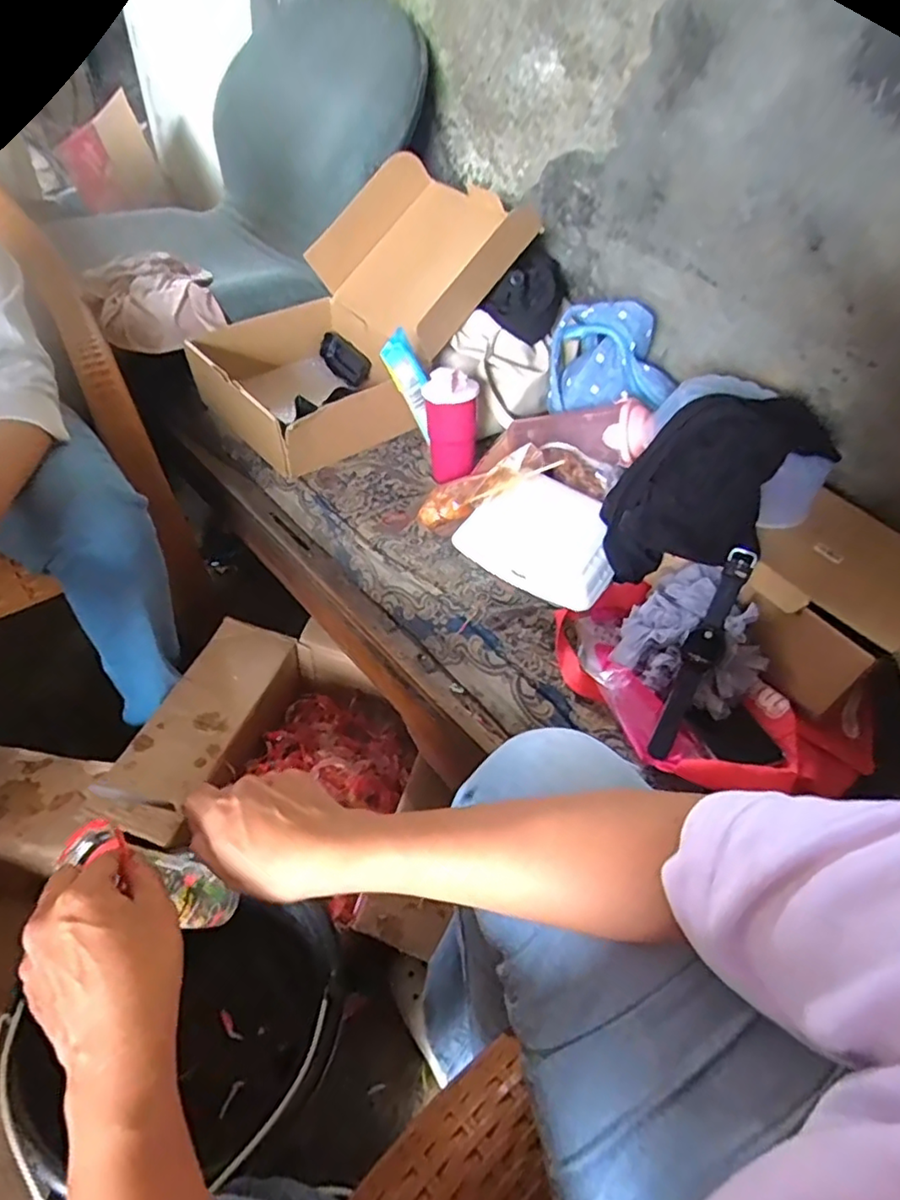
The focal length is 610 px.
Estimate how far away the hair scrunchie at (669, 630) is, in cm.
65.8
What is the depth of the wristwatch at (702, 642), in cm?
63.5
